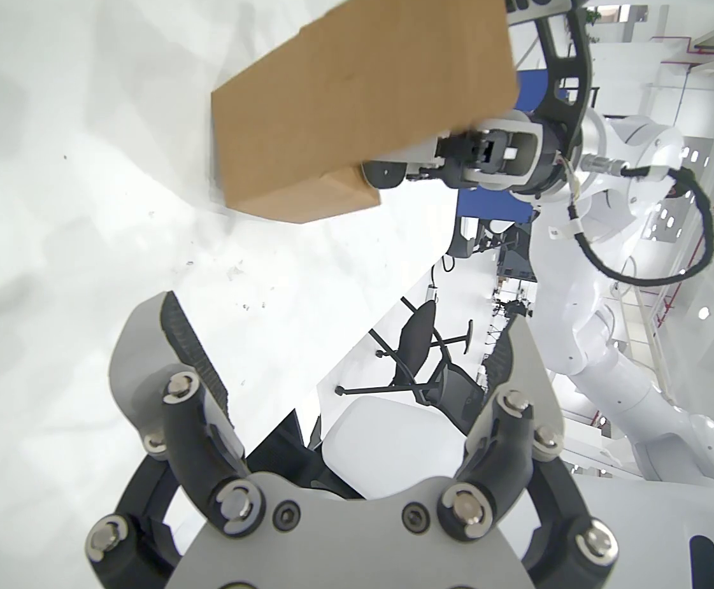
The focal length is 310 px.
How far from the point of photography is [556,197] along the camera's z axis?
0.816 ft

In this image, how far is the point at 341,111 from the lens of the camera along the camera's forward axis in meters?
0.152

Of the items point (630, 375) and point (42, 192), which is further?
point (630, 375)

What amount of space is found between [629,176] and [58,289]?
35.7 centimetres

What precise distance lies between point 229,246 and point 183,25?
0.466ft

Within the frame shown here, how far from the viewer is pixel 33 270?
0.466 feet

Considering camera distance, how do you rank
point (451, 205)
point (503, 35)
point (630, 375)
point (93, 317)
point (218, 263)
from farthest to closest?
1. point (451, 205)
2. point (630, 375)
3. point (218, 263)
4. point (93, 317)
5. point (503, 35)

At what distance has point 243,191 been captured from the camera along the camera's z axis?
0.201 m

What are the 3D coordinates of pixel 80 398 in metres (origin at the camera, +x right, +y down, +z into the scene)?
(-0.169, 0.064, 0.172)

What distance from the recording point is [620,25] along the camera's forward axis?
4723 millimetres

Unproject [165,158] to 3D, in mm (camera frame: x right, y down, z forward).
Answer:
(-121, -86, 187)

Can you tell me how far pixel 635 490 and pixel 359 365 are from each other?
1714mm

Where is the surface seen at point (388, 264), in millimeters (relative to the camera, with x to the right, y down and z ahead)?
(51, -49, 504)

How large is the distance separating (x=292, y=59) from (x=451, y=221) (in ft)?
2.103

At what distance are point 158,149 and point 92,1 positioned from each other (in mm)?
75

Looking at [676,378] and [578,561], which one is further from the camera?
[676,378]

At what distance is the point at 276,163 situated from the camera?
181 millimetres

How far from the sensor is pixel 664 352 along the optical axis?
5.931 m

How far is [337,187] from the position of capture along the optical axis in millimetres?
192

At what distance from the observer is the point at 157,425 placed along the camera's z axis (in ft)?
0.243

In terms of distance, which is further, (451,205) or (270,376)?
(451,205)

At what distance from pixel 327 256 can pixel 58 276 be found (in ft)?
0.800

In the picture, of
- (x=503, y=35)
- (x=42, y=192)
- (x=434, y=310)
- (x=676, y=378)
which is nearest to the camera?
(x=503, y=35)
